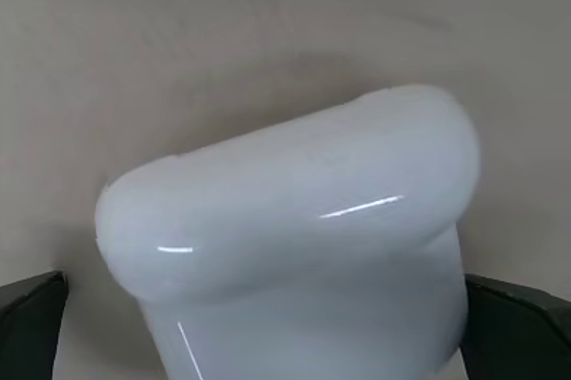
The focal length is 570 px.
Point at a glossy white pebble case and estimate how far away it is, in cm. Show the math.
Pixel: (286, 254)
Edge pixels: (146, 315), (457, 218)
Apparent span = √((457 - 146)² + (315 - 218)²) = 326 px
Actual span ≈ 4.5 cm
Distance from the camera = focal length · actual span / apparent span = 570 · 4.5 / 326 = 7.9 cm
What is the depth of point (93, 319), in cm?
10.1
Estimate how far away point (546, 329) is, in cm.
7.3
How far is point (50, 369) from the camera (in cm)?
8.9
